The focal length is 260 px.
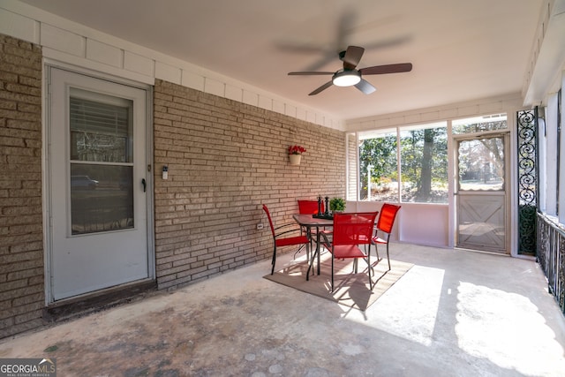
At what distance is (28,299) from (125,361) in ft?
3.88

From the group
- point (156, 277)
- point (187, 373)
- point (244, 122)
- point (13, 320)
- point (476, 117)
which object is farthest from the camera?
point (476, 117)

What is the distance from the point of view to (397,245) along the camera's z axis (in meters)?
5.37

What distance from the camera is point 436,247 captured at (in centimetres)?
522

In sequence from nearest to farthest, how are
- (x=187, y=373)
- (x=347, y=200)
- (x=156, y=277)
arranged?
(x=187, y=373)
(x=156, y=277)
(x=347, y=200)

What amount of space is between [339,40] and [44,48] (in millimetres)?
2847

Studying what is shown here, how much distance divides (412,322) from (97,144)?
11.9ft

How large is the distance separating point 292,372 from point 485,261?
4.06 m

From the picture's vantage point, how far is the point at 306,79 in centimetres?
395

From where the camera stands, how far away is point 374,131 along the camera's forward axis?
20.5ft

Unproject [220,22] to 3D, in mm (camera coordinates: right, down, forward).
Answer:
(-608, -1621, 2580)

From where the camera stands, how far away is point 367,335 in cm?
224

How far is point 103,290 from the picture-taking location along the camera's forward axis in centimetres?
278

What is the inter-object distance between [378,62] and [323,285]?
291cm

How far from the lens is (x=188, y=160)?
3414 millimetres

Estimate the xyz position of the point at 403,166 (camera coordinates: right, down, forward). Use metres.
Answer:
(2.63, -0.48, 5.73)

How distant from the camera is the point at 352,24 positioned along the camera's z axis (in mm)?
2562

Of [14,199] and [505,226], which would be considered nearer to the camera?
[14,199]

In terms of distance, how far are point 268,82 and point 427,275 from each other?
11.9 ft

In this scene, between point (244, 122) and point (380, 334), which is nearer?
point (380, 334)

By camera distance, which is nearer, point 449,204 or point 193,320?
point 193,320

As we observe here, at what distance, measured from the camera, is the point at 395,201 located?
5.86m

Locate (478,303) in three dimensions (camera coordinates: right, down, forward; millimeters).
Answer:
(2068, 1214, 2793)
